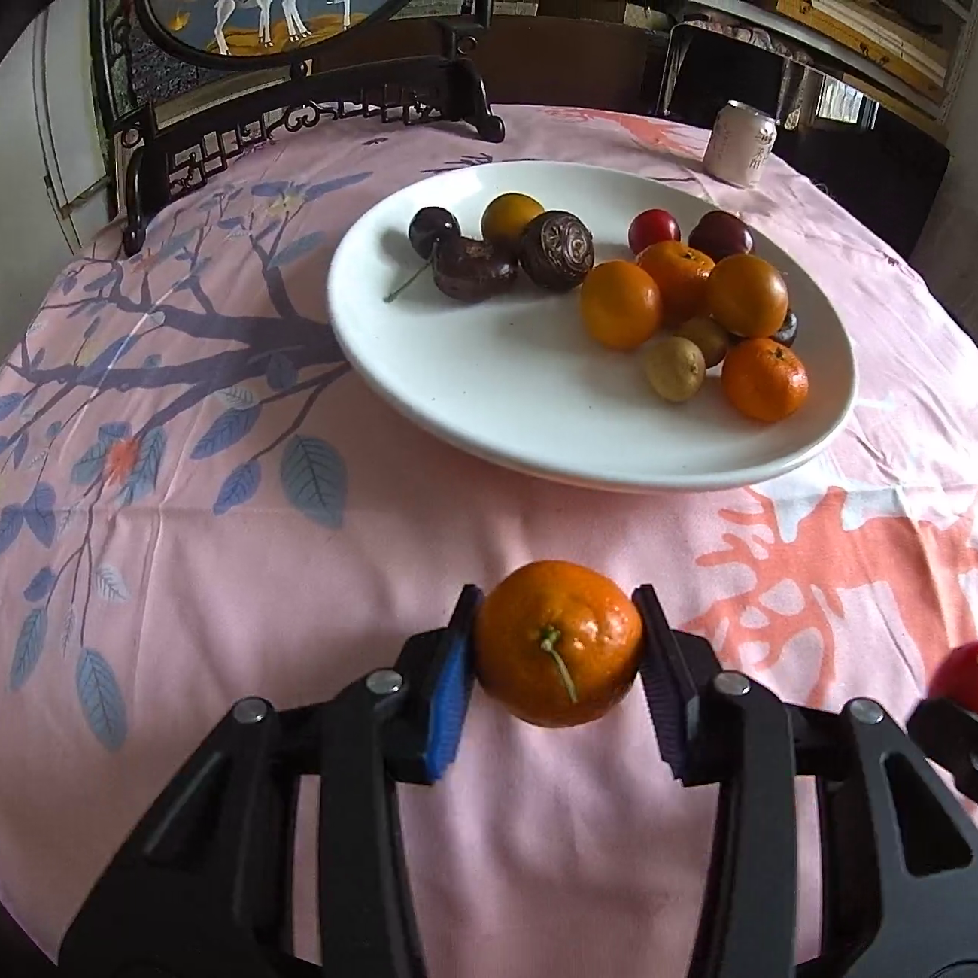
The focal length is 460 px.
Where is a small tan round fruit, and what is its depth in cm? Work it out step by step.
Pixel: (675, 368)
Endpoints: (661, 339), (690, 397)
Span in pixels = √((690 - 661)² + (397 - 339)²) = 65 px
Physical span ≈ 2.6 cm
Depth = focal length × physical span / span in pixels = 460 × 2.6 / 65 = 18.4 cm
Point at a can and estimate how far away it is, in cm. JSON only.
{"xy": [742, 137], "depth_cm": 34.2}
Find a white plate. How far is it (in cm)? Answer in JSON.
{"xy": [508, 378], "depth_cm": 18.3}
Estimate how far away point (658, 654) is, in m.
0.093
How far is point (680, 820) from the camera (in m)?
0.108
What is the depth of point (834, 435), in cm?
15.1
